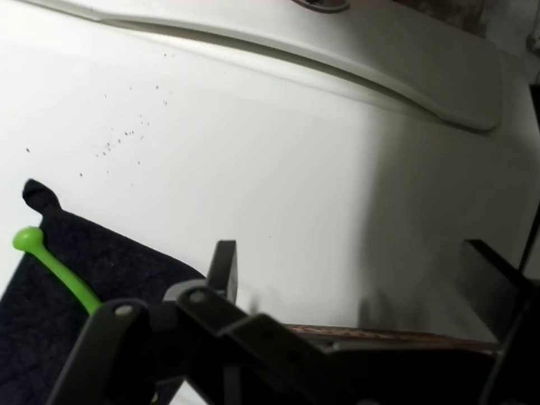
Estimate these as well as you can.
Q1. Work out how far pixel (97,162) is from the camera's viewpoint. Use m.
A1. 0.307m, roughly.

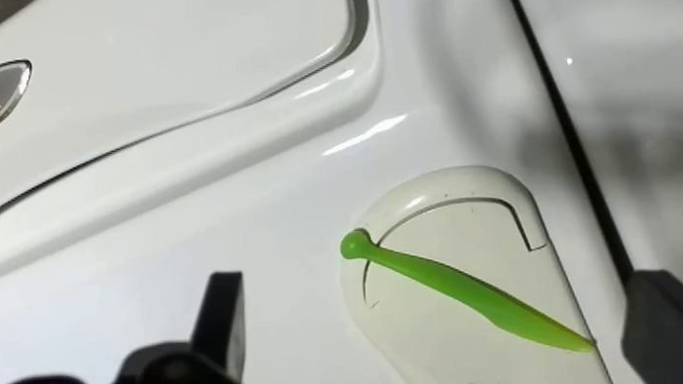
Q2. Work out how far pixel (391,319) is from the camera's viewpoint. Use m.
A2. 0.463m, roughly.

